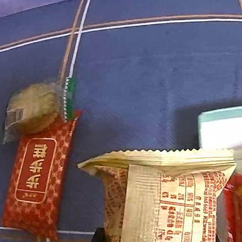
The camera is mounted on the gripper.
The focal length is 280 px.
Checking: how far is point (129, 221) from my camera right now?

I'd estimate 9.2 centimeters.

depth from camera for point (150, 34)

Looks like 29.7 centimeters.

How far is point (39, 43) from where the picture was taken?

33.3 centimeters, roughly.

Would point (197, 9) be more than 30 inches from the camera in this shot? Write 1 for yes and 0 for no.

0

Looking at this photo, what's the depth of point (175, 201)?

The camera is 9.3 centimeters from point (175, 201).

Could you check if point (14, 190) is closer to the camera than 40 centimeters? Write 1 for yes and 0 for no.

1

